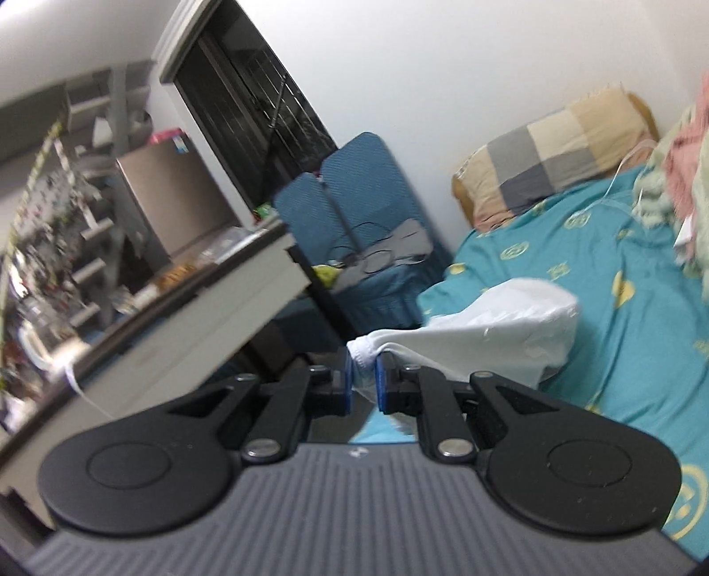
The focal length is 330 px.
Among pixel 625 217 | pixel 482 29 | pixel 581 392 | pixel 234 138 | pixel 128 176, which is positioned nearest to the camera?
pixel 581 392

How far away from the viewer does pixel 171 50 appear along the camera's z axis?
5.382 ft

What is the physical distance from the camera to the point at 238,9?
4.508 ft

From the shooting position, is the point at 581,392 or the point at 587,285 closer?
the point at 581,392

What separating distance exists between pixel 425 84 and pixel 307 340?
1216 millimetres

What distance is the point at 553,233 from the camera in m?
0.695

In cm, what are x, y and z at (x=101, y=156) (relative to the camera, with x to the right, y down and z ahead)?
(-205.1, -94.7, 188.4)

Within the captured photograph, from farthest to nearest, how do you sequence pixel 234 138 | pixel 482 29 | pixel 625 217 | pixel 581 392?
pixel 234 138 > pixel 482 29 > pixel 625 217 > pixel 581 392

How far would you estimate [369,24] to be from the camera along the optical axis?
43.60 inches

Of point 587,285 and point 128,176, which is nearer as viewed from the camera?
point 587,285

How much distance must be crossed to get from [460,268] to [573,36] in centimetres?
98.4

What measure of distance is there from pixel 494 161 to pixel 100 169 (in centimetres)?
263.7

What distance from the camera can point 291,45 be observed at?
4.316ft

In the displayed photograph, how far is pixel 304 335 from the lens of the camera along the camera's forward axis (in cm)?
145.8

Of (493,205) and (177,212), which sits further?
(177,212)

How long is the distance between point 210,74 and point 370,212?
4.968 feet

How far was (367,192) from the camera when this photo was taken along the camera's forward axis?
4.864 feet

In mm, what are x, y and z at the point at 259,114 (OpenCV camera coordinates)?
(-603, -966, 1740)

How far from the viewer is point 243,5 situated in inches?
50.24

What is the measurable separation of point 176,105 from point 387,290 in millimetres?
2116

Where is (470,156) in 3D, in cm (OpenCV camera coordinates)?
(40.5, -43.8, 110.8)

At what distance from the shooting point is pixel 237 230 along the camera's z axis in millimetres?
1144

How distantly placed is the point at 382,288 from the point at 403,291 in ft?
0.262
